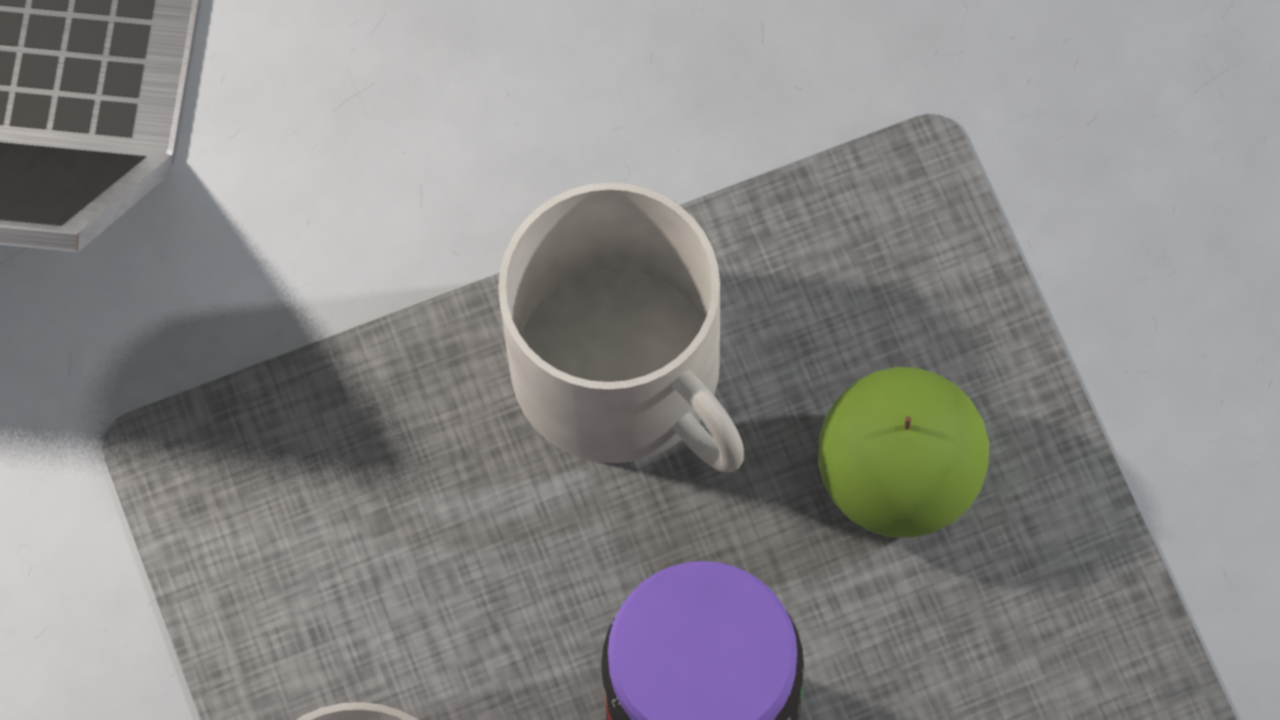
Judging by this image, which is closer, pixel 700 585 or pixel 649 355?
pixel 700 585

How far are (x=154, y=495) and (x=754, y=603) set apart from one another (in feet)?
0.979

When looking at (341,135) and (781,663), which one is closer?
(781,663)

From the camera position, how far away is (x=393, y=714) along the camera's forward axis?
1.558m

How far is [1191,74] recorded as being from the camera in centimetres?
167.4

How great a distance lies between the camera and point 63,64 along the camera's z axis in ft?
5.489

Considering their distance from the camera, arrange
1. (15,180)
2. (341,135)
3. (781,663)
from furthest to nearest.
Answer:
(341,135) > (15,180) > (781,663)

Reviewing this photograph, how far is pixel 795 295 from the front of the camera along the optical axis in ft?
5.382

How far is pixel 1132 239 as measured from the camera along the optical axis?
1648 millimetres

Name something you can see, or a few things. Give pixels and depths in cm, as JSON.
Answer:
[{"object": "mug", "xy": [615, 321], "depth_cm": 163.4}]

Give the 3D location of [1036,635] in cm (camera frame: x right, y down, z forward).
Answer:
(16.6, 11.5, 158.7)

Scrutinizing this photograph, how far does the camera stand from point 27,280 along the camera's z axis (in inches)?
65.01

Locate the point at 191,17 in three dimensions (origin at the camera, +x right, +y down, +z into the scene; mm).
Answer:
(-198, -151, 1680)

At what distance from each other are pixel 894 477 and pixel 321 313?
0.880ft

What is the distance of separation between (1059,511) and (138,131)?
43.3 centimetres

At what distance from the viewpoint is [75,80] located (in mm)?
1669

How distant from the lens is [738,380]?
5.340 feet

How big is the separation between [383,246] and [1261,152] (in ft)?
1.265
